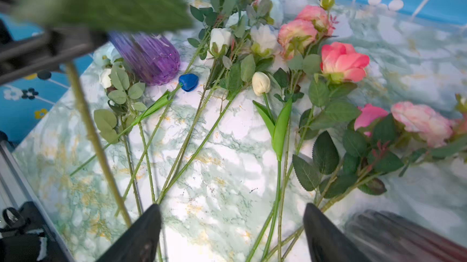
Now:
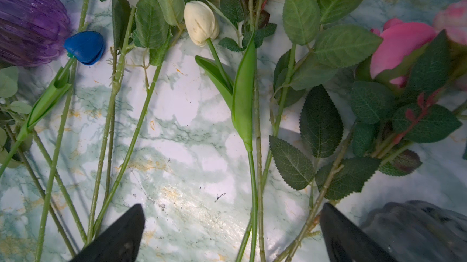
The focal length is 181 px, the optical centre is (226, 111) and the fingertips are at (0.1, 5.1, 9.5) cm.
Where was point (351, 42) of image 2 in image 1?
[344, 110]
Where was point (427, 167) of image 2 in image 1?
[391, 195]
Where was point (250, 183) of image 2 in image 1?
[276, 183]
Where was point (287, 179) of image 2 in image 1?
[301, 182]
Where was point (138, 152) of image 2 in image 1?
[203, 150]
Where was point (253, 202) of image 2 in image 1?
[277, 196]
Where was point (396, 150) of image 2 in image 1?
[369, 176]
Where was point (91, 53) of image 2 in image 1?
[190, 86]
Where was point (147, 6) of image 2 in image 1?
[234, 69]
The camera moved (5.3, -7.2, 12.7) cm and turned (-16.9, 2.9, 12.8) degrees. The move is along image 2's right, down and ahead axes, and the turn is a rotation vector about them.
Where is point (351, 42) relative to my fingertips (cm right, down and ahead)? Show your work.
Match in image 1: (344, 110)
Lens distortion: small
Without the rotation = (344, 110) rotated by (16.9, -2.9, -12.8) degrees = (329, 29)
Disparity in x = 329 - 351 = -22 px
Pixels from centre = 329 - 226 = 103 px
Depth = (focal length * move right - pixels from centre * move ahead) / disparity = (181 * 5.3 - 103 * 12.7) / (-22) = (959.3 - 1308.1) / (-22) = -348.8 / (-22) = 15.9 cm
Right of the camera ~ 10.8 cm
Down from the camera ~ -5.7 cm
Offset = (right, down, depth) - fingertips = (10.8, -5.7, 15.9) - (0.1, 5.1, 9.5) = (10.7, -10.8, 6.4) cm
Between the fingers? no
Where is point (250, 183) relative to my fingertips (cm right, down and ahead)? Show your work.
Match in image 1: (276, 183)
Lens distortion: small
Without the rotation = (276, 183) rotated by (16.9, -2.9, -12.8) degrees = (272, 115)
Disparity in y = 115 - 183 = -68 px
Pixels from centre = 115 - 111 = 4 px
Depth = (focal length * move down - pixels from centre * move ahead) / disparity = (181 * (-7.2) - 4 * 12.7) / (-68) = (-1303.2 - 50.8) / (-68) = -1354 / (-68) = 19.9 cm
Right of the camera ~ 2.6 cm
Down from the camera ~ 7.4 cm
Offset = (right, down, depth) - fingertips = (2.6, 7.4, 19.9) - (0.1, 5.1, 9.5) = (2.5, 2.3, 10.4) cm
Between the fingers? no
